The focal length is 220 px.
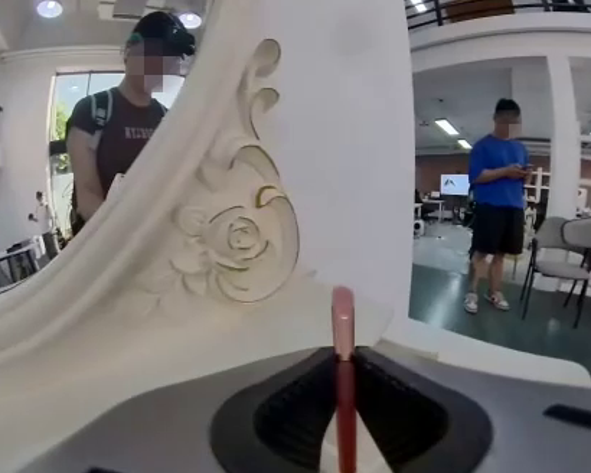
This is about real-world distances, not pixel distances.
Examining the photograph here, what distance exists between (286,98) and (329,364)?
0.34 metres

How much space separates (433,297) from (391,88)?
193.2 cm

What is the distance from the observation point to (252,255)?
0.23 m

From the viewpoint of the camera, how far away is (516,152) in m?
0.96

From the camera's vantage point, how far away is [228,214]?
21.8cm

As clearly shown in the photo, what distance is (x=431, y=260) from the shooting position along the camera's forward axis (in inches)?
104.81

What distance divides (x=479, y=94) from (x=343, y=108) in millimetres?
3661

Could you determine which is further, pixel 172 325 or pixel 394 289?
pixel 394 289

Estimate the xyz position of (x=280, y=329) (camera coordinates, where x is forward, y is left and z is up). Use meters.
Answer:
(0.229, 0.019, -0.101)

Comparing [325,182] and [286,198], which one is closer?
[286,198]

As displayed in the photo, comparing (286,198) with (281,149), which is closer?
(286,198)

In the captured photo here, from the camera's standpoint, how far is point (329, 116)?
35.7 cm

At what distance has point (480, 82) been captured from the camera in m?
1.82

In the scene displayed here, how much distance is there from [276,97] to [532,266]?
2046 mm

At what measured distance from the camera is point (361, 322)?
0.22 m

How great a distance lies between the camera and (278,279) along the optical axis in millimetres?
272

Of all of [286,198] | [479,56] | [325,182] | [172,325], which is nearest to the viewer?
[172,325]

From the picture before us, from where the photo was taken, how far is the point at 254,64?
205 mm

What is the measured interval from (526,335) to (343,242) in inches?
70.54

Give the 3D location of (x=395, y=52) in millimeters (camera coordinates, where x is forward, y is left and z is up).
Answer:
(486, -272, 560)

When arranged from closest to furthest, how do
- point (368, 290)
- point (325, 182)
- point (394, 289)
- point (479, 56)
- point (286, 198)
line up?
point (286, 198), point (325, 182), point (368, 290), point (394, 289), point (479, 56)

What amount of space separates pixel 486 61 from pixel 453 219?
131.26 inches

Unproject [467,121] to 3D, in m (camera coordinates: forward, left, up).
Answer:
(3.137, -3.307, 2.348)
